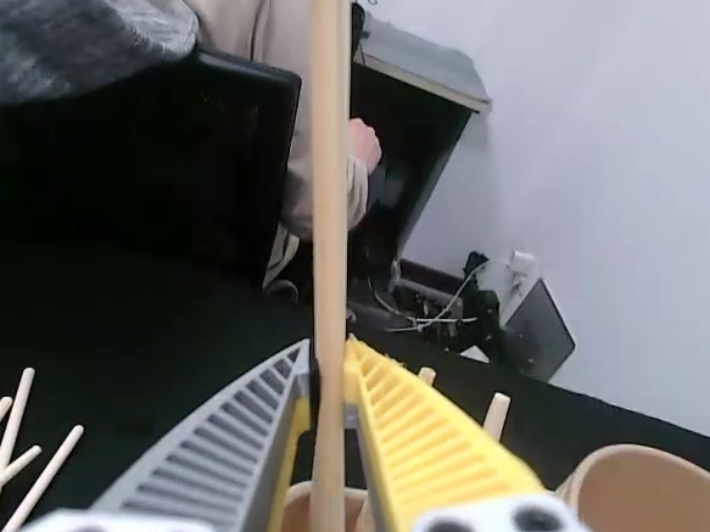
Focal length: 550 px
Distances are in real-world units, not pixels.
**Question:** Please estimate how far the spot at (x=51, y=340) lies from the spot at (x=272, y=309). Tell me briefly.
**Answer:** They're about 15.4 cm apart.

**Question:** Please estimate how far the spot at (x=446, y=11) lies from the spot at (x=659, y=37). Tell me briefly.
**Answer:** They're about 51.7 cm apart.

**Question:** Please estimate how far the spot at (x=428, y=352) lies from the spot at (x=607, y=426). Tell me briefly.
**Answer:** They're about 17.3 cm apart.

